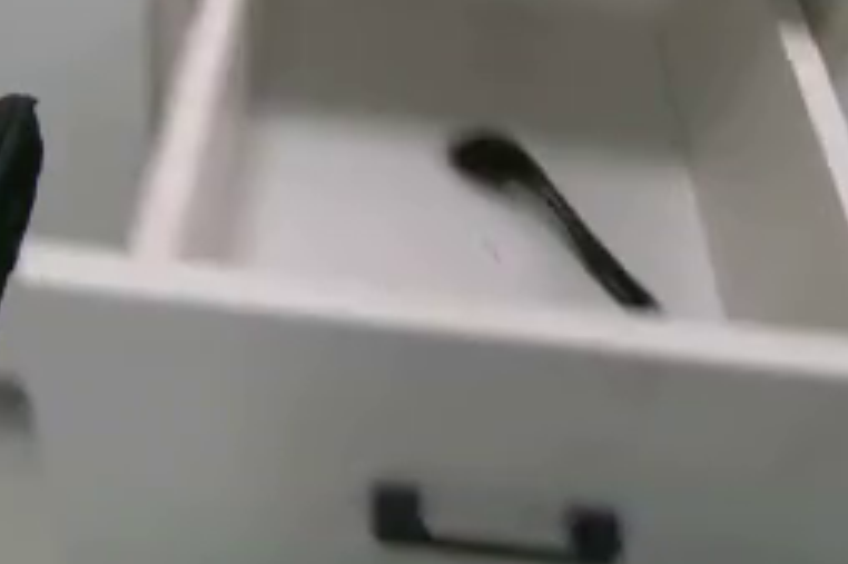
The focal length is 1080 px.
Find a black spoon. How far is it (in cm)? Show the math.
Position in the image: (495, 161)
Edges: (463, 137), (626, 270)
Apparent span = √((626 − 463)² + (270 − 137)²) = 210 px
Real span ≈ 12.8 cm
Distance = focal length × real span ÷ apparent span = 1080 × 12.8 ÷ 210 = 65.8 cm
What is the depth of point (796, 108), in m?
0.549
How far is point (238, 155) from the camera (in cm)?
62.3
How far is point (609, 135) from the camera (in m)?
0.692
